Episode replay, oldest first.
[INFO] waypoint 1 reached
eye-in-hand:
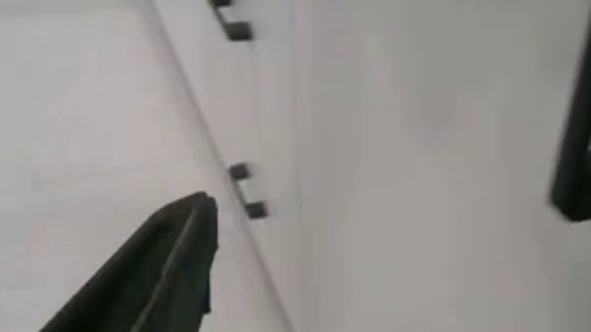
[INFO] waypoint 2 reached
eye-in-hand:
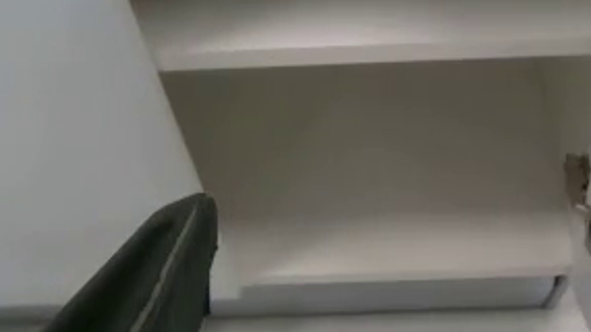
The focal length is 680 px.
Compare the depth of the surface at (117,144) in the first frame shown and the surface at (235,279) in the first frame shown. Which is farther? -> surface at (117,144) in the first frame shown
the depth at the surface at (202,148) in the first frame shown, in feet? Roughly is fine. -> 4
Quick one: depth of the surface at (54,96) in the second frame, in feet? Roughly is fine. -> 2
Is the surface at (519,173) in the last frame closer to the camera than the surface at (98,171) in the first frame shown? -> Yes.
